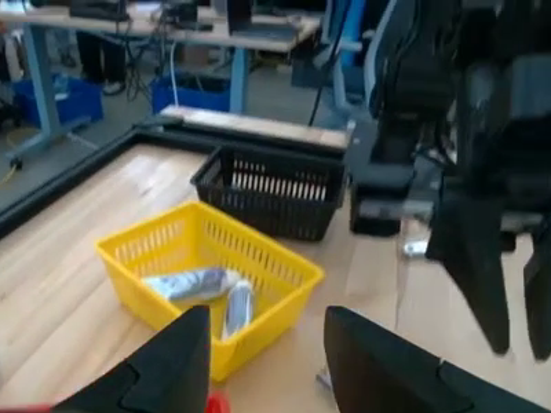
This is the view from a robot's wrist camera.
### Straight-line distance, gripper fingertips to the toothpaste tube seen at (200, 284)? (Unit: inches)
9.6 inches

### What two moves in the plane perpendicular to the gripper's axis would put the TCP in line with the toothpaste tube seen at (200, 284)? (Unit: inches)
left 1.3 inches, then down 3.5 inches

